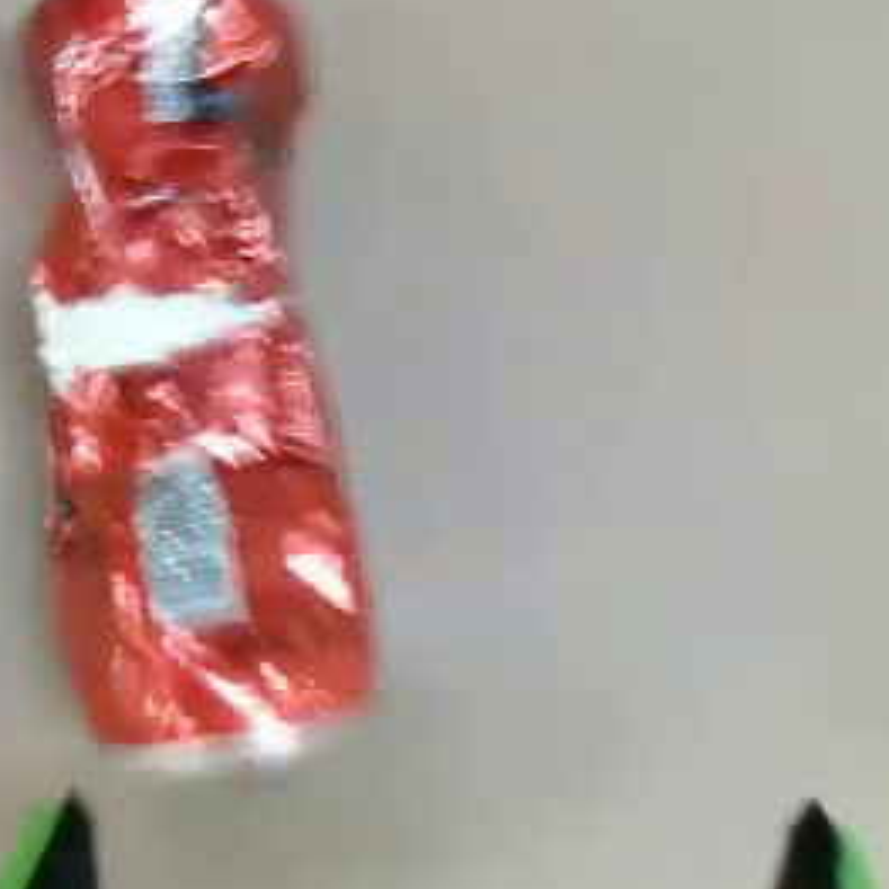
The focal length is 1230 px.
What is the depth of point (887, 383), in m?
0.284
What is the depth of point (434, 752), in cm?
24.9
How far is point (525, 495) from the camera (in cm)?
25.5
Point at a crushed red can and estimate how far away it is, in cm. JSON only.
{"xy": [201, 525], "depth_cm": 18.8}
